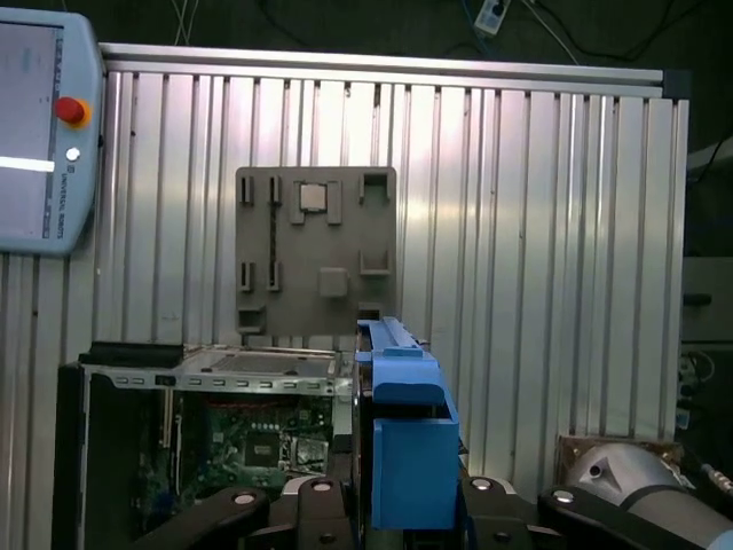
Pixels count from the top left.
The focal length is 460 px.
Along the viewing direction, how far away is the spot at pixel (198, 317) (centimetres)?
59.5cm.
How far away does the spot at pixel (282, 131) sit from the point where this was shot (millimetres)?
598mm.
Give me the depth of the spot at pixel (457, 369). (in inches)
23.6in.
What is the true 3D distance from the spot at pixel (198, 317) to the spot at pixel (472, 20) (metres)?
1.338m.
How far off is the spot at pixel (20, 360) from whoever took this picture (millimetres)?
592mm.
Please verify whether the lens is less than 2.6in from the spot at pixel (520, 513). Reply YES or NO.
NO.
